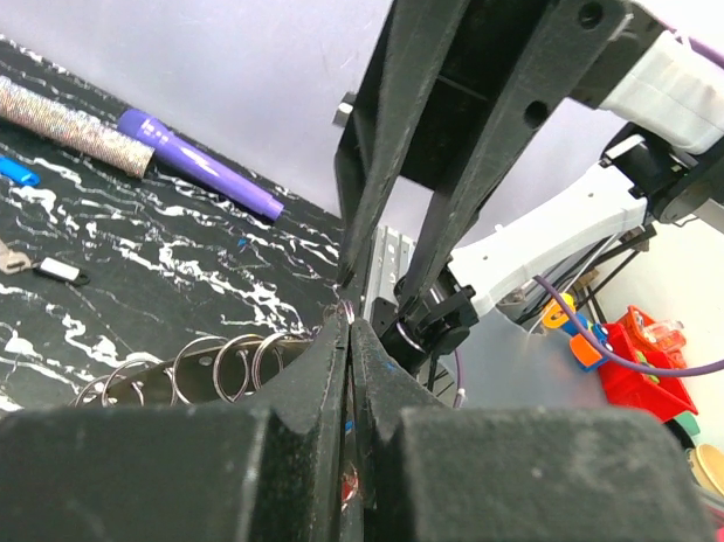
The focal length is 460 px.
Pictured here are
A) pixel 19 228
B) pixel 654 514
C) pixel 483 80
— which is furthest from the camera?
pixel 19 228

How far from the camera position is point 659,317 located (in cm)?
263.3

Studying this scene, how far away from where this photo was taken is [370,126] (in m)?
0.184

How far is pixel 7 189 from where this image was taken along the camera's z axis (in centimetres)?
45.3

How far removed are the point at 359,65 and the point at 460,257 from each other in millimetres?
330

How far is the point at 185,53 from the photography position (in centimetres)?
64.8

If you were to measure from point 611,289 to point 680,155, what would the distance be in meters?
2.848

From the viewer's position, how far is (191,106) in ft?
2.272

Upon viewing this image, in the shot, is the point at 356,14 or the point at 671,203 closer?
the point at 671,203

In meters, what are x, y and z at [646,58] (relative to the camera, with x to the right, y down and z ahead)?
(0.187, -0.140, 0.301)

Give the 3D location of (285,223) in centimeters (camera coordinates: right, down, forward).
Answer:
(-11.0, -6.8, 66.2)

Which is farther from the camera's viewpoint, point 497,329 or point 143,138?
point 497,329

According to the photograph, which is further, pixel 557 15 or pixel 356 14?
pixel 356 14

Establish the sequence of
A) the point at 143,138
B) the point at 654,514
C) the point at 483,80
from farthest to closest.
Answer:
the point at 143,138, the point at 483,80, the point at 654,514

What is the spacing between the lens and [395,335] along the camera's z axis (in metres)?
0.510

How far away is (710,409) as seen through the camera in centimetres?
223.9

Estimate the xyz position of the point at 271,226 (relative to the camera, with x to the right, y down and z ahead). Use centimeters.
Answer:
(-12.6, -6.3, 63.9)

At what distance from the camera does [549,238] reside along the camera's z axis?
1.497 ft

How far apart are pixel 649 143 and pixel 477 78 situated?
0.352 m

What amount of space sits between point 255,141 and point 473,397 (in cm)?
49.6

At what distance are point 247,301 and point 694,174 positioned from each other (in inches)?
18.01

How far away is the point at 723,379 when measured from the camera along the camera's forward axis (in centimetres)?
225.6

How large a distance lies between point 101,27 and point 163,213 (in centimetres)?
32.4
